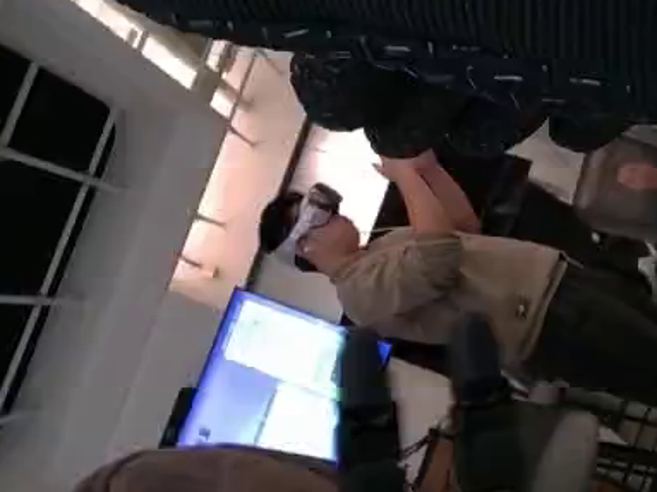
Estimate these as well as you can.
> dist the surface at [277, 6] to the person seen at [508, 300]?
Approximately 42.8 inches.
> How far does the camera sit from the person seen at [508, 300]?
Approximately 44.2 inches.
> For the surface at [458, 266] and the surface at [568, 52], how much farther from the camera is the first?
Approximately 43.5 inches.
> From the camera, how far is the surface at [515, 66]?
Approximately 3.0 inches.
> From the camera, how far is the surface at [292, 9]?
Approximately 3.4 inches.
